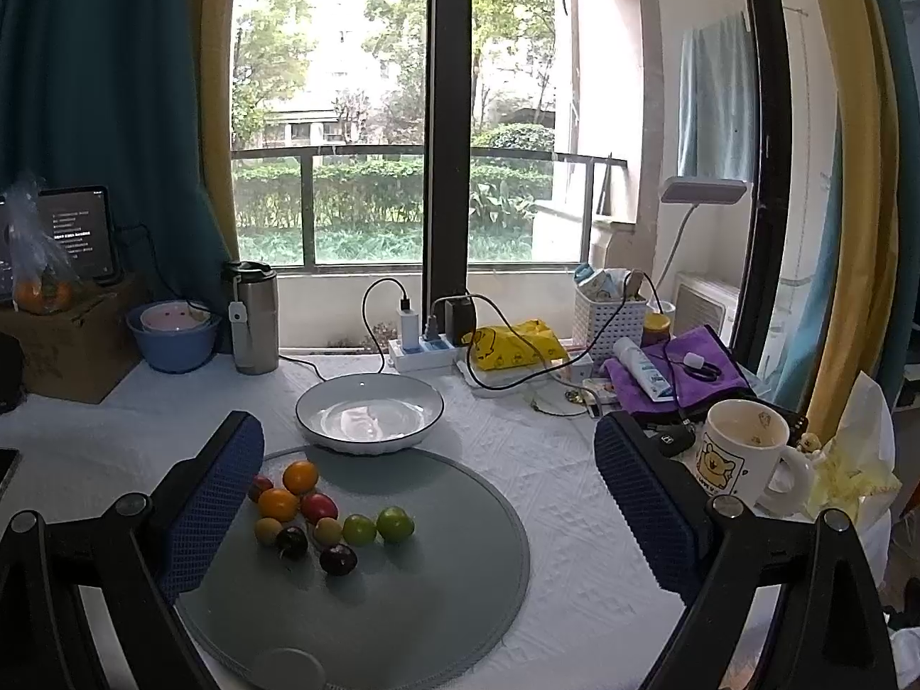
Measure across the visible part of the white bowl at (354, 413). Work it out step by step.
Actual span ≈ 17.4 cm
Opposite edges: (296, 413), (442, 413)
Span in pixels = 442 − 296 = 146 px
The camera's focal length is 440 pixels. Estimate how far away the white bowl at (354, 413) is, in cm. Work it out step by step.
Depth = focal length × actual span ÷ span in pixels = 440 × 17.4 ÷ 146 = 52.4 cm
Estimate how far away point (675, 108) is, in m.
1.911
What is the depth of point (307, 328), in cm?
216.1
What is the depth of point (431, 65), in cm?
67.0
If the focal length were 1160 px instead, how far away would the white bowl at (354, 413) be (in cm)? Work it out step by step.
Depth = focal length × actual span ÷ span in pixels = 1160 × 17.4 ÷ 146 = 138.2 cm
